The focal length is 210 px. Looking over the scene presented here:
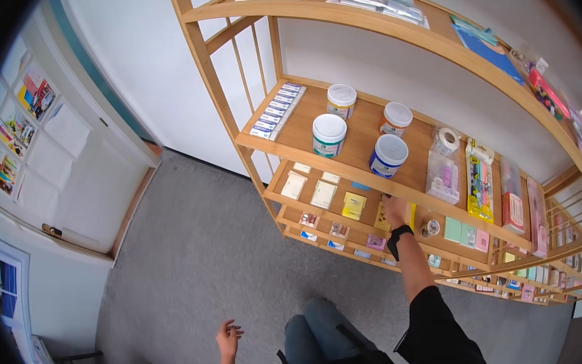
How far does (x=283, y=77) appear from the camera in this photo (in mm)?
485

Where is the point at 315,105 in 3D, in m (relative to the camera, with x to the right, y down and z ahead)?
(0.052, -0.165, 0.440)

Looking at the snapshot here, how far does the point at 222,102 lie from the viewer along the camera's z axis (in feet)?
1.083

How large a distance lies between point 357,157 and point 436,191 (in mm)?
160

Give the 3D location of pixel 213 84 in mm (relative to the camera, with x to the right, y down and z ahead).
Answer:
(-120, -151, 290)

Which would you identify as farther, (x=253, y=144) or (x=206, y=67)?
(x=253, y=144)

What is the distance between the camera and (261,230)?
4.294 ft

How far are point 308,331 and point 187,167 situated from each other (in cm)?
144.8

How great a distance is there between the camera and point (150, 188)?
1.514 metres

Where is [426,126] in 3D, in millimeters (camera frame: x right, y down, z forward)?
(306, -133, 408)

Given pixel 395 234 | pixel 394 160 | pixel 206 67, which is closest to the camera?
pixel 206 67

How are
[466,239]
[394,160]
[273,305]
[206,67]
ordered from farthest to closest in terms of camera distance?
1. [273,305]
2. [466,239]
3. [394,160]
4. [206,67]

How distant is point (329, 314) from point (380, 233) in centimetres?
33.0

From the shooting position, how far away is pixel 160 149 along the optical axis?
5.240 ft

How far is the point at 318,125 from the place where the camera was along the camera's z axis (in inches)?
13.46

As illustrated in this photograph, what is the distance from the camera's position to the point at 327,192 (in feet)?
2.108

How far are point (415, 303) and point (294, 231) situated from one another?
88.2cm

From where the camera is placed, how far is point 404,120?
1.145 ft

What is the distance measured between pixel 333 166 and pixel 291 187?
1.001 ft

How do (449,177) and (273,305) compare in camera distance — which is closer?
(449,177)

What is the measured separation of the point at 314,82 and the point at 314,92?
0.037m

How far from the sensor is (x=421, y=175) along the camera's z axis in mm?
352

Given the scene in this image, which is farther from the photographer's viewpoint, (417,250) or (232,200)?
(232,200)
